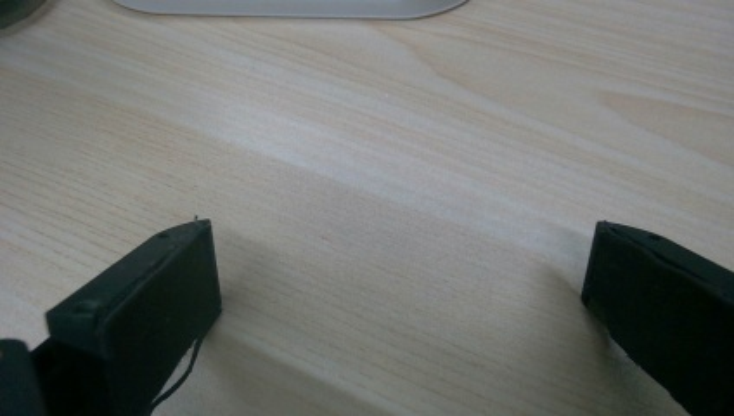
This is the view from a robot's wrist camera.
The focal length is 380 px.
Operator: As seen in the photo, which lies farther from the camera: pixel (596, 94) or pixel (582, 271)?
Robot: Pixel (596, 94)
Operator: Work out which of pixel (37, 19) and pixel (629, 113) is closer to the camera.
Robot: Pixel (629, 113)
Operator: Distance of pixel (258, 347) from camera < 5.5 centimetres?
Robot: No
Operator: Along the viewing direction, how far away is pixel (307, 186)?
Robot: 11.5 centimetres
Operator: How far apart are pixel (37, 19) and pixel (338, 44) in real space, point to point?
Robot: 12.3 centimetres
Operator: Estimate depth: pixel (338, 44).
Robot: 14.2 centimetres
Operator: how far is pixel (258, 347) from pixel (307, 186) in real life
Robot: 4.7 centimetres
